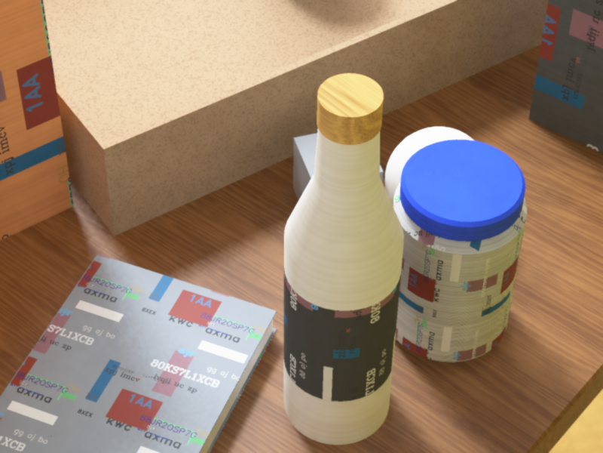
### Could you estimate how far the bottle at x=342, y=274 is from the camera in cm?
70.5 cm

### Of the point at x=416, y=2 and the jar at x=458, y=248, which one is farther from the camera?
the point at x=416, y=2

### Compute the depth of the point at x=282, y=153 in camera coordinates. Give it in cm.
95.8 cm

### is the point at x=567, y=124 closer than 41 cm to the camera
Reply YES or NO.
NO

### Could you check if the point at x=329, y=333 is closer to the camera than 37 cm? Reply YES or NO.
NO

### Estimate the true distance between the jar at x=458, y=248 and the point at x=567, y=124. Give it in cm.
23.5 cm

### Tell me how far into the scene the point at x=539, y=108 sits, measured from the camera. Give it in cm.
97.9 cm

